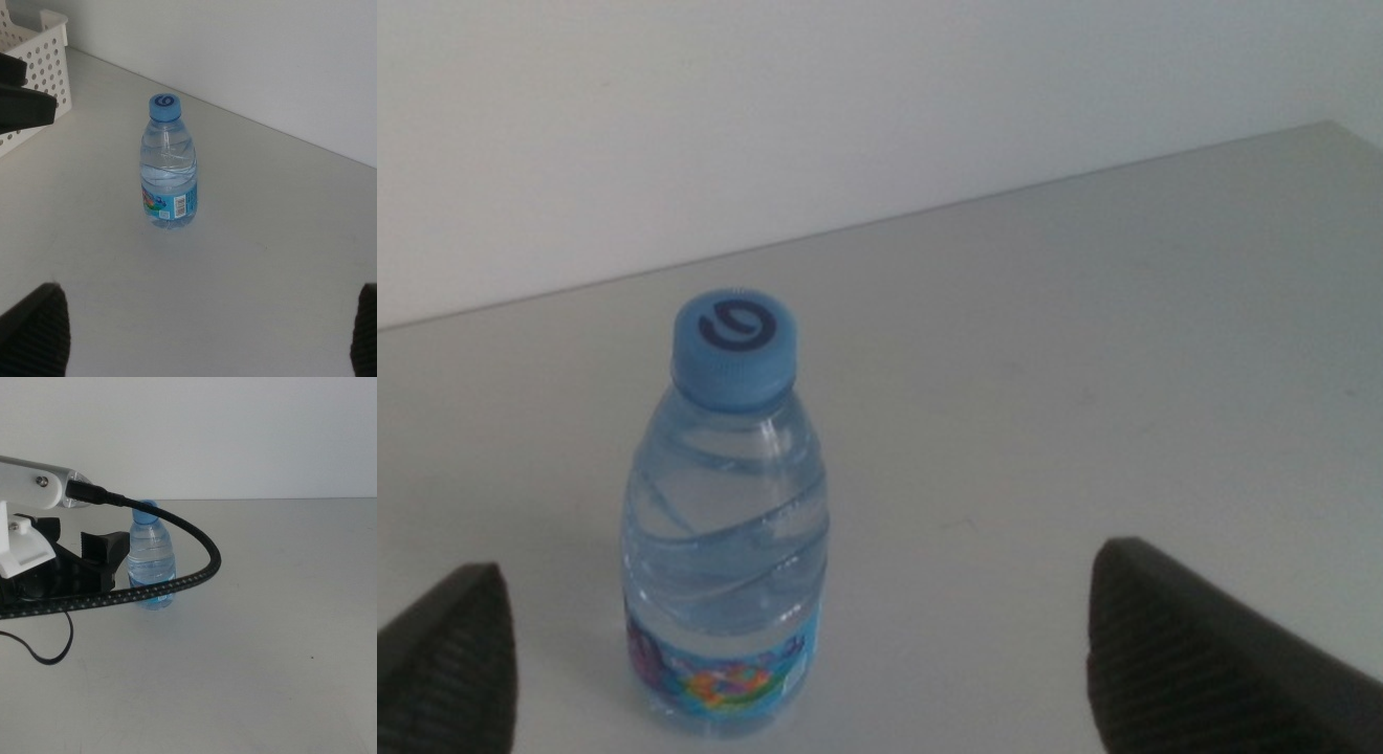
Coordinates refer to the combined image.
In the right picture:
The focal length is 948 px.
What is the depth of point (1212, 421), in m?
0.46
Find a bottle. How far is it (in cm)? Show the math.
Position in the image: (732, 522)
Edges: (622, 509), (828, 509)
Size in the image = 828 − 622 = 206 px
Real size ≈ 6.0 cm
Distance = focal length × real size ÷ size in the image = 948 × 6.0 ÷ 206 = 27.6 cm
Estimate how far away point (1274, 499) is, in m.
0.43
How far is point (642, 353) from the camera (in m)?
0.47
